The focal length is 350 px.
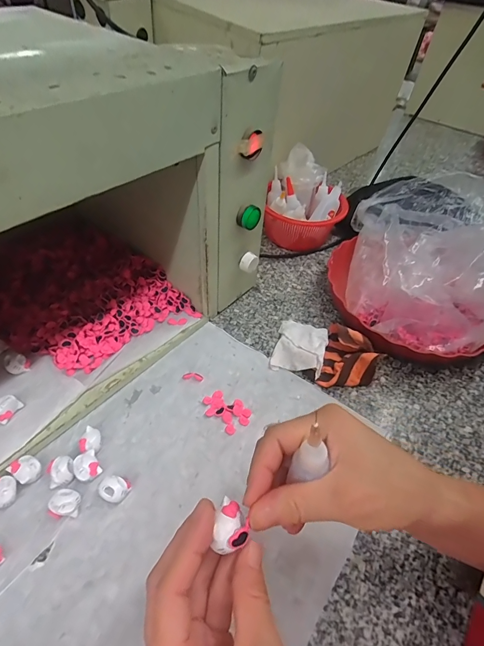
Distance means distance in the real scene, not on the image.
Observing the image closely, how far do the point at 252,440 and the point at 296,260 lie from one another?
13.04 inches

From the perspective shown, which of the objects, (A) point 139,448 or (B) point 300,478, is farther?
(A) point 139,448

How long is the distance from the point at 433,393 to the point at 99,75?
463 millimetres

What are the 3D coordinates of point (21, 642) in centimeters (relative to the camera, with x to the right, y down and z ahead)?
(-16.2, 23.6, 25.7)

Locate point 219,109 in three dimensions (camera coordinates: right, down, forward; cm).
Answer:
(-1.9, -18.2, 29.8)

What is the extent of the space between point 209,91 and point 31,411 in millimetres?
345

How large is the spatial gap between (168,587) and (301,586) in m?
0.175

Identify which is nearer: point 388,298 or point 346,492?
point 346,492

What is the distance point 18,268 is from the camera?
0.469 metres

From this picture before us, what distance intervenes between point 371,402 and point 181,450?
228mm

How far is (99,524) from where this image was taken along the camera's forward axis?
0.311 meters

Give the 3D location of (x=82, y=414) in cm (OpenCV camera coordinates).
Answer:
(-17.1, 9.8, 37.2)

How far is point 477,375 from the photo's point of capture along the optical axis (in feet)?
1.489

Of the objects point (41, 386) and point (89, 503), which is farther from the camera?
point (41, 386)

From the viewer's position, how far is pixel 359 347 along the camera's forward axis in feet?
1.413

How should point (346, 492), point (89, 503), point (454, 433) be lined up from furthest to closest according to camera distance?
point (454, 433) → point (89, 503) → point (346, 492)

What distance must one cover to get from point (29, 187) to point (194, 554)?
0.754 feet

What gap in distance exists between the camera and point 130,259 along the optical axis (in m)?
0.480

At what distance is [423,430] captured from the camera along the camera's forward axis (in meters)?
0.397

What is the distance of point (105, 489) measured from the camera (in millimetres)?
316

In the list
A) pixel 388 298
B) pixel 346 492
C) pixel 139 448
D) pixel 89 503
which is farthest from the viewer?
pixel 388 298

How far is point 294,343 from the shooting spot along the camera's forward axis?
44.7 centimetres

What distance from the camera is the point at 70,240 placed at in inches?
19.69
